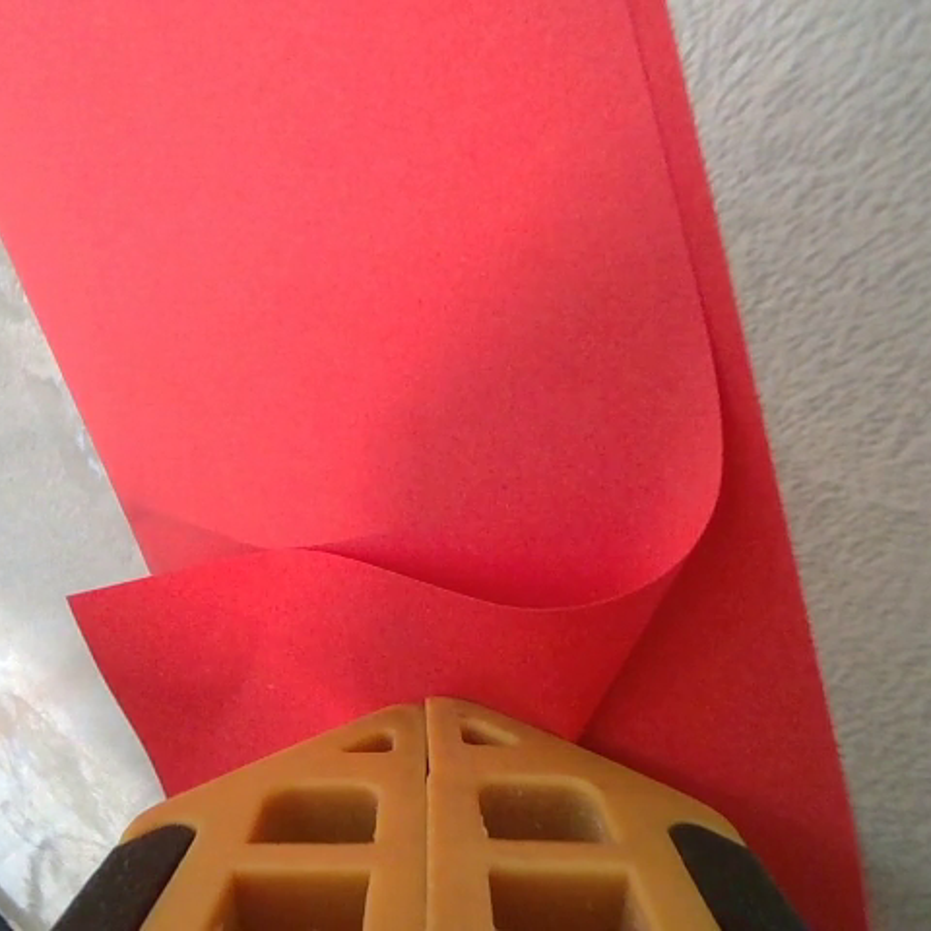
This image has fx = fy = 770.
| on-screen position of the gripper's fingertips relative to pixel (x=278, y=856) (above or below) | above |
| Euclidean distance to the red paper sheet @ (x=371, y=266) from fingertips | 0.057 meters |
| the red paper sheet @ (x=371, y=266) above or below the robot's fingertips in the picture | above |
